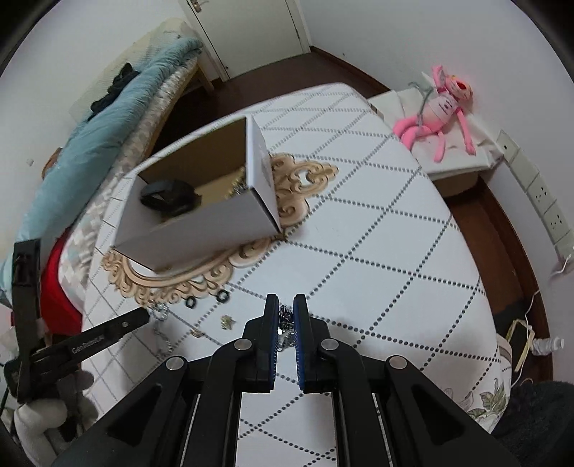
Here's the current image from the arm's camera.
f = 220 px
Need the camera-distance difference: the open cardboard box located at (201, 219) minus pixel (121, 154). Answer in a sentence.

My estimate is -32.5 cm.

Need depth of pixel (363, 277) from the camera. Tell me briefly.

Estimated at 17.6 cm.

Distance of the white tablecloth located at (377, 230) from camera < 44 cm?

yep

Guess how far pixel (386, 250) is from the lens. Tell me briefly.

Roughly 17.9 cm.

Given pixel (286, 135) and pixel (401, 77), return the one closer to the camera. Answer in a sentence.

Pixel (286, 135) is closest.

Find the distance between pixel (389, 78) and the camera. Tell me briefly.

Close to 78.7 cm.

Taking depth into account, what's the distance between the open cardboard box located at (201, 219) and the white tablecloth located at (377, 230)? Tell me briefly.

Approximately 15.5 cm.

